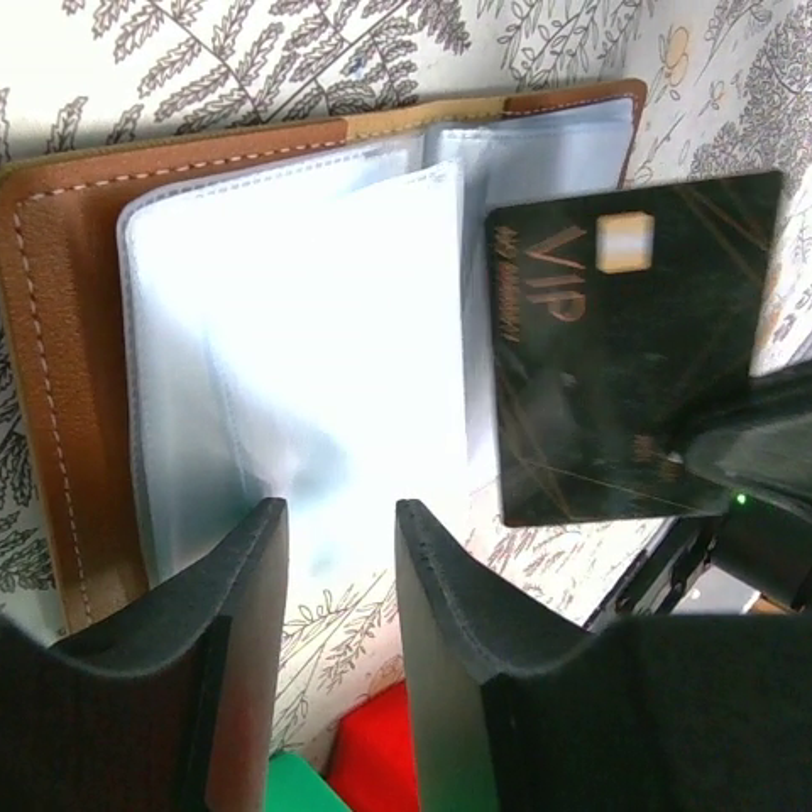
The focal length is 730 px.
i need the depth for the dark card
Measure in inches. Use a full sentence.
The photo places the dark card at a depth of 5.7 inches.
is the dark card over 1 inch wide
Yes.
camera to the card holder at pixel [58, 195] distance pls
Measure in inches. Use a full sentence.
Seen from the camera, the card holder at pixel [58, 195] lies at a depth of 3.5 inches.
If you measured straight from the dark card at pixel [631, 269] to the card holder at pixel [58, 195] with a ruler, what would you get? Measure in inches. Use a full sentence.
The direct distance between the dark card at pixel [631, 269] and the card holder at pixel [58, 195] works out to 4.2 inches.
